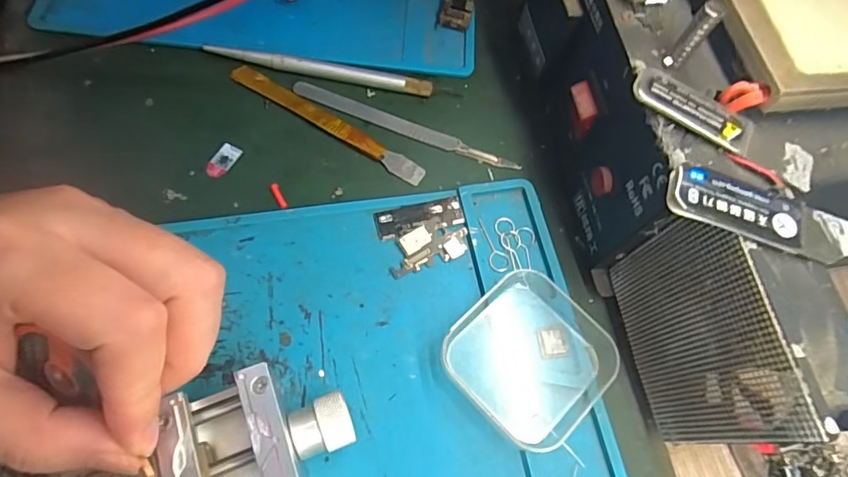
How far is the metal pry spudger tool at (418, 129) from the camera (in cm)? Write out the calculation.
Edge pixels: (293, 86), (520, 169)
True size across the line of sight ≈ 13.3 cm
Size in pixels = √((520 - 293)² + (169 - 86)²) = 242 px
Focal length ≈ 490 px
Distance from the camera = focal length × true size / size in pixels = 490 × 13.3 / 242 = 26.9 cm
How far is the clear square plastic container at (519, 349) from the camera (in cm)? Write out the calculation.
Edge pixels: (471, 306), (586, 415)
True size across the line of sight ≈ 7.1 cm
Size in pixels = √((586 - 471)² + (415 - 306)²) = 158 px
Distance from the camera = focal length × true size / size in pixels = 490 × 7.1 / 158 = 22.0 cm
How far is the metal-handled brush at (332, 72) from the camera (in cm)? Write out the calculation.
Edge pixels: (201, 47), (459, 94)
True size across the line of sight ≈ 14.7 cm
Size in pixels = √((459 - 201)² + (94 - 47)²) = 262 px
Distance from the camera = focal length × true size / size in pixels = 490 × 14.7 / 262 = 27.5 cm
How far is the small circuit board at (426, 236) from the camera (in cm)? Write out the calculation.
Edge pixels: (378, 237), (463, 214)
True size across the line of sight ≈ 4.3 cm
Size in pixels = √((463 - 378)² + (237 - 214)²) = 88 px
Distance from the camera = focal length × true size / size in pixels = 490 × 4.3 / 88 = 23.9 cm
